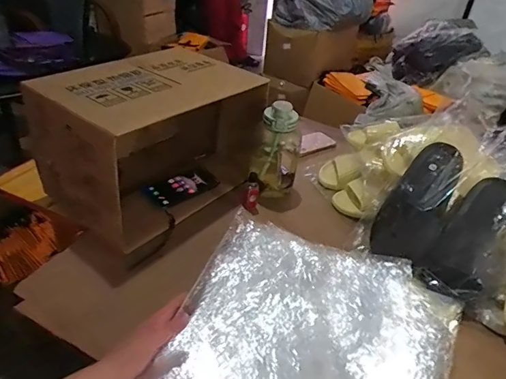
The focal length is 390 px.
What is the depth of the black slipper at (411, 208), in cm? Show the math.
Opposite edges: (448, 144), (391, 256)
True span across the line of sight: about 24.3 cm
Span in pixels = sqrt((448 - 391)^2 + (256 - 144)^2) = 126 px
Depth = focal length * true span / span in pixels = 390 * 24.3 / 126 = 75.2 cm
